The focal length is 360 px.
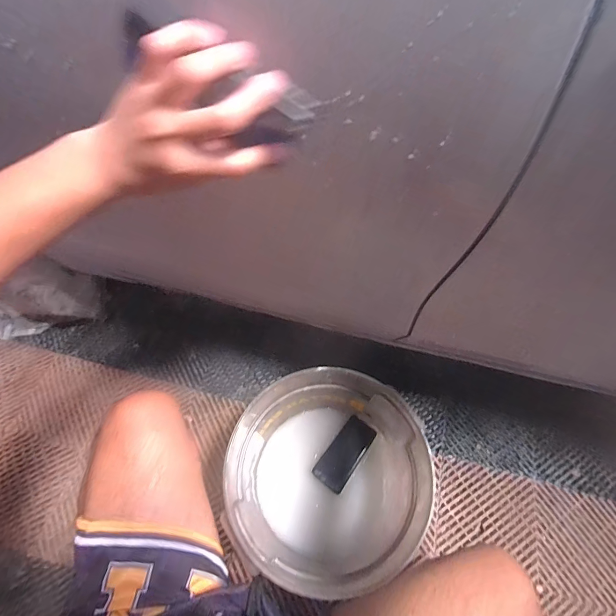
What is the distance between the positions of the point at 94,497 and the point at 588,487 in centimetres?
93.6

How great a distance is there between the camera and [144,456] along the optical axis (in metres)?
0.514

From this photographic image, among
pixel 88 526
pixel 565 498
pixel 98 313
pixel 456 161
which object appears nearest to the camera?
pixel 456 161

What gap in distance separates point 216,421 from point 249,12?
0.783 m

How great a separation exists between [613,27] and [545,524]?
852mm

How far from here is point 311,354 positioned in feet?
3.254

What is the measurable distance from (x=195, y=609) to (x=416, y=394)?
626 mm

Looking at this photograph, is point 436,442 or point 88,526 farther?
point 436,442

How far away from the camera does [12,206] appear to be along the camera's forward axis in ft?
0.904

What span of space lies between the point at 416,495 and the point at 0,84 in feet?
2.410

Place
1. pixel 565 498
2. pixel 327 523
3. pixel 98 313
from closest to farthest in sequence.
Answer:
pixel 327 523 → pixel 565 498 → pixel 98 313

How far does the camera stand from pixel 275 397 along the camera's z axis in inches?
24.73

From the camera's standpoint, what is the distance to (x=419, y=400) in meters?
0.896

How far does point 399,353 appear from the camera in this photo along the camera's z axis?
953mm

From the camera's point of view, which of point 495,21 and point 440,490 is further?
point 440,490

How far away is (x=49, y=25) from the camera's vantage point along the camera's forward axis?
11.98 inches

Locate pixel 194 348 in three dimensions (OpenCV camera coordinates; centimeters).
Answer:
(-29.9, 10.7, 96.4)

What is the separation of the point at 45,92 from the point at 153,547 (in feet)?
1.748

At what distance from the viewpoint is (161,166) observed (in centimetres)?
28.7

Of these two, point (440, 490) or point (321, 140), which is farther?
point (440, 490)

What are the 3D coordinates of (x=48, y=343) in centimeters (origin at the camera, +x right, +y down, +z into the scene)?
(-68.2, 9.4, 95.9)

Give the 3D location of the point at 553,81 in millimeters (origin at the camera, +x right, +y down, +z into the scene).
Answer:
(164, -151, 243)

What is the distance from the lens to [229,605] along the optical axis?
0.482 metres
